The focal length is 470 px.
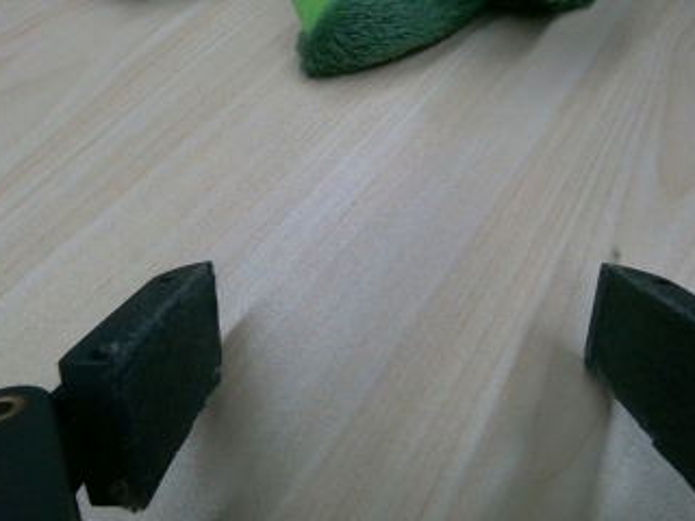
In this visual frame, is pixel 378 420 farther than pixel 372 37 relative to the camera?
No

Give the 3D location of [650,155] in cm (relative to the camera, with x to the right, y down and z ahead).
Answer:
(8.5, -2.9, 12.8)

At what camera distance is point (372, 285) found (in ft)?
0.367

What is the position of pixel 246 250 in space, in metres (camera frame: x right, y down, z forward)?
(-0.025, -0.002, 0.117)

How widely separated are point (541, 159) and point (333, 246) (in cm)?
6.3

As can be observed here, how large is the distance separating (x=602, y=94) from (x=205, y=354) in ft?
0.440

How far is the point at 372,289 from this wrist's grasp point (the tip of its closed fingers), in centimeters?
0.8

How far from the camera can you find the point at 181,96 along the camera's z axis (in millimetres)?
142

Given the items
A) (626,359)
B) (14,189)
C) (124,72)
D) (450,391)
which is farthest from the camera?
(124,72)

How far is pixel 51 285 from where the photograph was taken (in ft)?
0.373

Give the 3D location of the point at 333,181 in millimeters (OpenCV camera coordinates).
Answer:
(-4, -21, 126)

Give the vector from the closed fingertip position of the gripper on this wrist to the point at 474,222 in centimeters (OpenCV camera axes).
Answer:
(1.9, -1.7, 0.6)

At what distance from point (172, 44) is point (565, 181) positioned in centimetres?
12.8

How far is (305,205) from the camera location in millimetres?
123

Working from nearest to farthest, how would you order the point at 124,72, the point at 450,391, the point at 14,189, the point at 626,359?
the point at 626,359
the point at 450,391
the point at 14,189
the point at 124,72

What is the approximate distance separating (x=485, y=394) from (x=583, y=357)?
24 mm

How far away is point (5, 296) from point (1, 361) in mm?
16

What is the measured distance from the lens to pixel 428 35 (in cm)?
14.4

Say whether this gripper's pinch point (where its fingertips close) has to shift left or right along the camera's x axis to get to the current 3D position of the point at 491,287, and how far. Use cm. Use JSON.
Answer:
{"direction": "right", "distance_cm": 2.1}

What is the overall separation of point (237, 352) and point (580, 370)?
7.5cm

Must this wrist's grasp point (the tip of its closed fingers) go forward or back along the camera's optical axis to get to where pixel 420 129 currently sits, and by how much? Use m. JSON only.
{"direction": "forward", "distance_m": 0.021}

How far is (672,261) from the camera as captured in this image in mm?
112

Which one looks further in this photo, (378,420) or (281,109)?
(281,109)

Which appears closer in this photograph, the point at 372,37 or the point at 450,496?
the point at 450,496

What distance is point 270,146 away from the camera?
0.133 m

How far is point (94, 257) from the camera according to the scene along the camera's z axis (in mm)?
117

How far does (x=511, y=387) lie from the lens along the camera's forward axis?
0.326ft
